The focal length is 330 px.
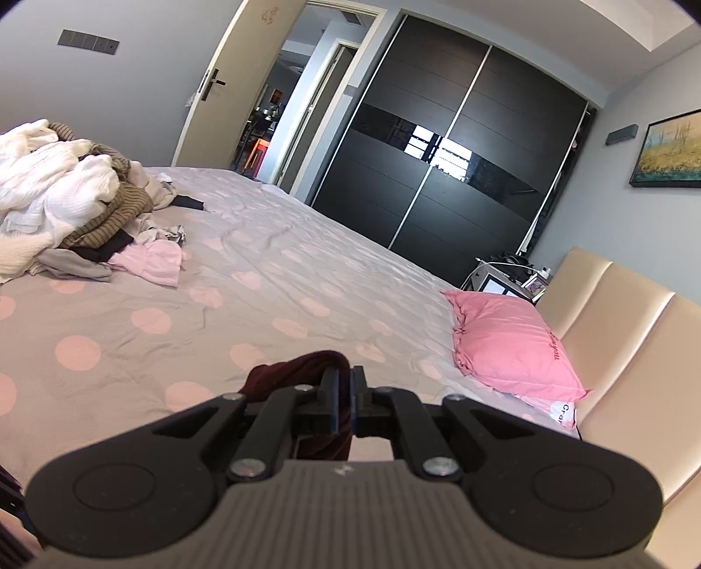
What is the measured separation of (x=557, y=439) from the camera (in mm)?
58

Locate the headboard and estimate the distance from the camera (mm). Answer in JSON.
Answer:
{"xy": [614, 332], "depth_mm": 809}

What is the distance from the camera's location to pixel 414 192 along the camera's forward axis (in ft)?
7.869

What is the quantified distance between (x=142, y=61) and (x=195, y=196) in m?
1.235

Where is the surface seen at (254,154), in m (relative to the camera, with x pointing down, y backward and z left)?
(-1.812, -3.859, 1.194)

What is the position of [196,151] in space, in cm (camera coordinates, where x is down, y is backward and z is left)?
(-110.2, -217.3, 116.3)

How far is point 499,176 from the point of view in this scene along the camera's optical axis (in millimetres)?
2165

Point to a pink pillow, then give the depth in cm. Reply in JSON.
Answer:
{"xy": [512, 345], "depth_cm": 83.8}

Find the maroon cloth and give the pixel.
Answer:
(302,372)

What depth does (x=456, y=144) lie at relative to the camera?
7.221ft

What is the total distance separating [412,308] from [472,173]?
5.476ft

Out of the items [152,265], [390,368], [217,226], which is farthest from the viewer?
[217,226]

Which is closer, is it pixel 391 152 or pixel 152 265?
pixel 152 265

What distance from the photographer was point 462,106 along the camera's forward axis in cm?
209.2

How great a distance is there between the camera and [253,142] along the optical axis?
12.680ft

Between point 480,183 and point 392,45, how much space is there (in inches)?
53.33

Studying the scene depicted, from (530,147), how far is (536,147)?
0.056 meters

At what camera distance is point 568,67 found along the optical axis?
1.653m

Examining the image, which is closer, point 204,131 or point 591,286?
point 591,286

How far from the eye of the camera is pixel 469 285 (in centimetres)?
210.1
